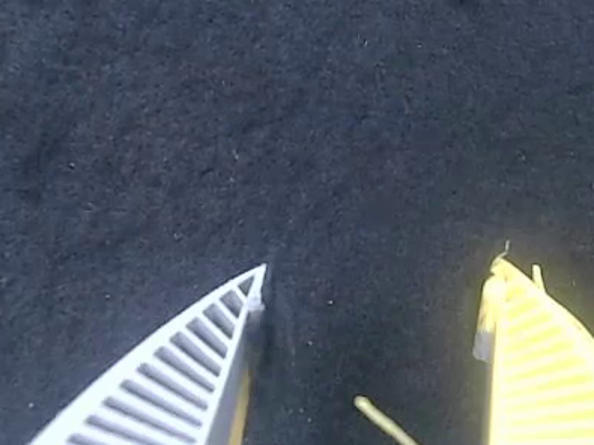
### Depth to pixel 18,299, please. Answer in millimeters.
180 millimeters.

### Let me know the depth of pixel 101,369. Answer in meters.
0.176 meters.

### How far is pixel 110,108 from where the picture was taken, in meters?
0.203 meters.

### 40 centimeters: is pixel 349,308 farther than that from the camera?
No.

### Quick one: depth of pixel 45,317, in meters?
0.179 meters.

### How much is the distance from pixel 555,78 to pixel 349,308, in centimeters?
11.4 centimeters.

